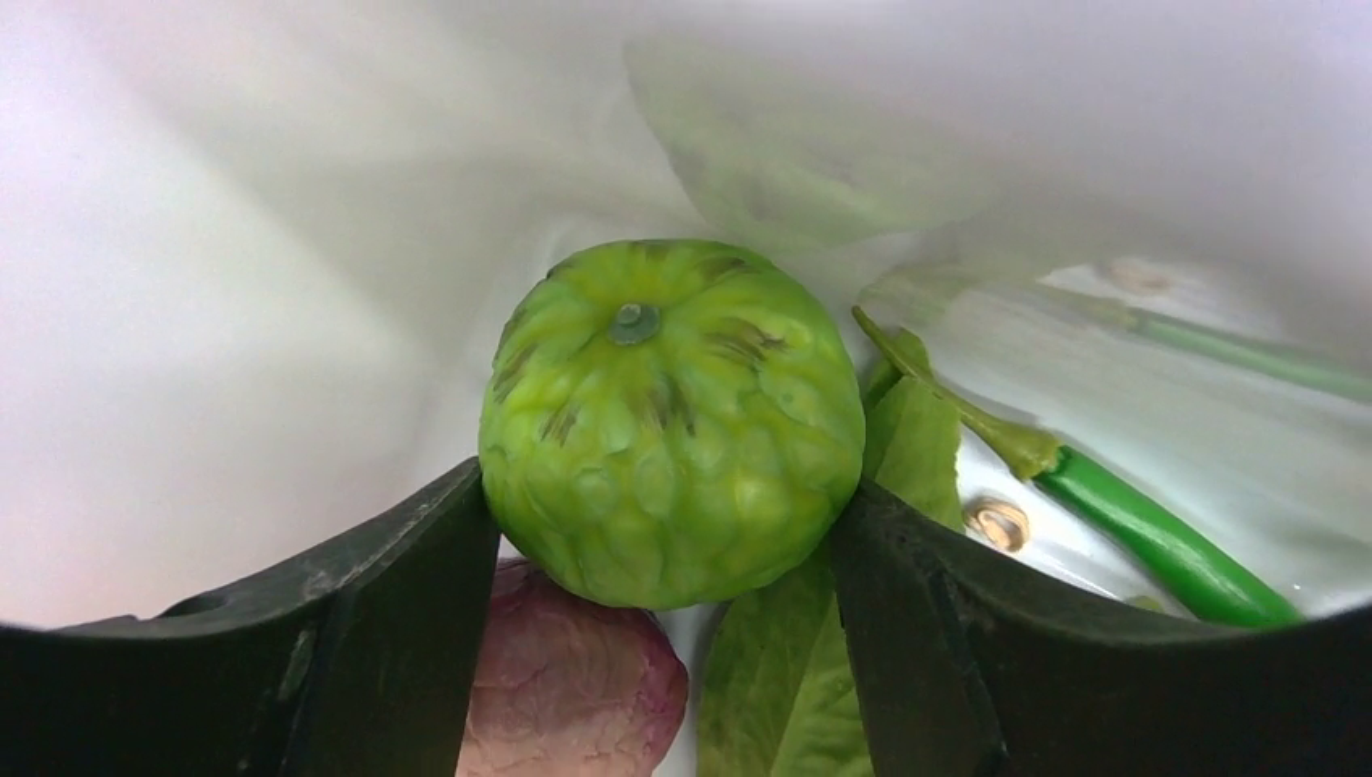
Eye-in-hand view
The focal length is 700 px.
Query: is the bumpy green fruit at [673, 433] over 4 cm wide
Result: yes
